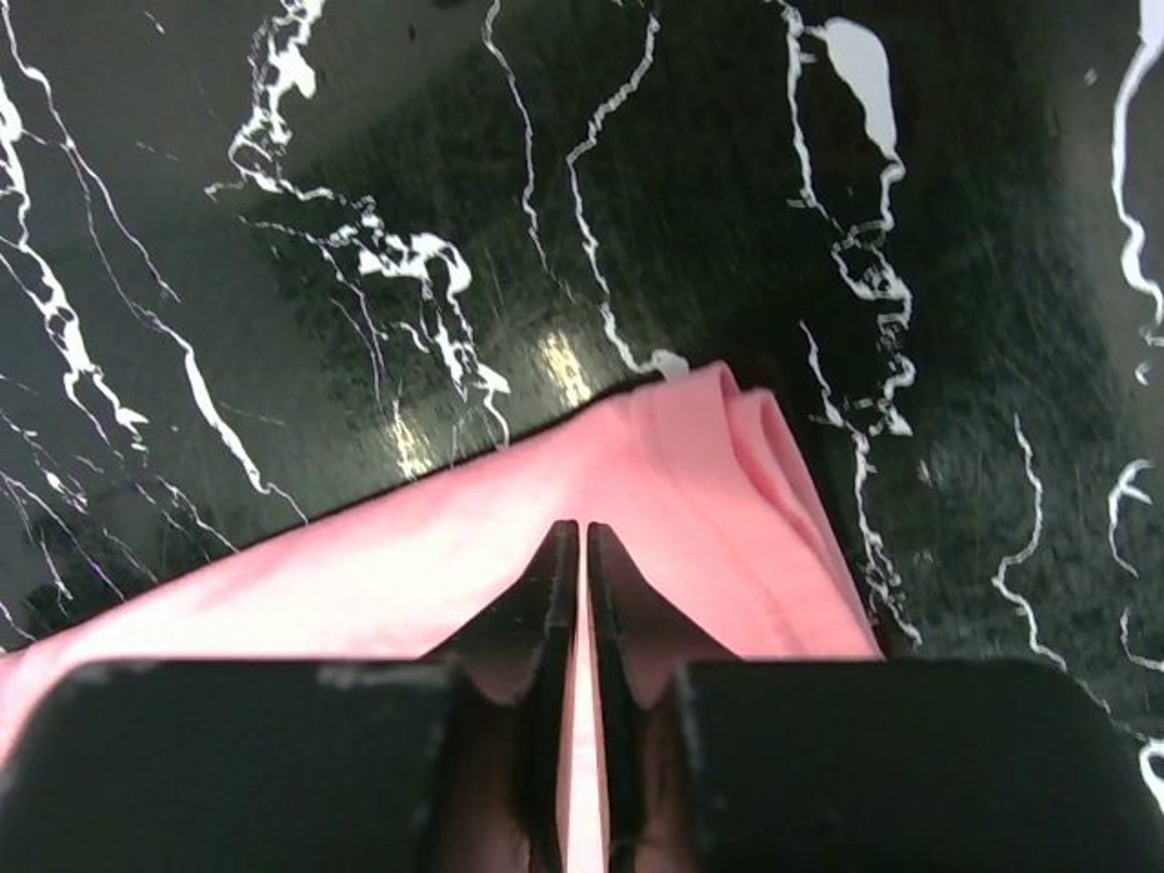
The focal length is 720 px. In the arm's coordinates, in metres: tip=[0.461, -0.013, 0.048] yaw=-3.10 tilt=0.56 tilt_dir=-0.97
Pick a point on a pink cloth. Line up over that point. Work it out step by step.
Pink cloth: pixel (688, 464)
Going straight down, the gripper lands at: (618, 479)
Error right in the picture ≈ 0.016 m
Error up in the picture ≈ 0.007 m
Picture right, in the arm's axes = (cos(yaw), sin(yaw)) = (cos(-3.10), sin(-3.10)) = (-0.999, -0.042)
Picture up, in the arm's axes = (-sin(yaw), cos(yaw)) = (0.042, -0.999)
Move = error right × picture right + error up × picture up = 0.016 × (-0.999, -0.042) + 0.007 × (0.042, -0.999) = (-0.016, -0.008) m
Target = tip + move = (0.461, -0.013) + (-0.016, -0.008) = (0.445, -0.021) m
Length of the move = √((-0.016)² + (-0.008)²) = 0.018 m
Lined up before moving (within 0.02 m)? 0.018 < 0.02, so yes
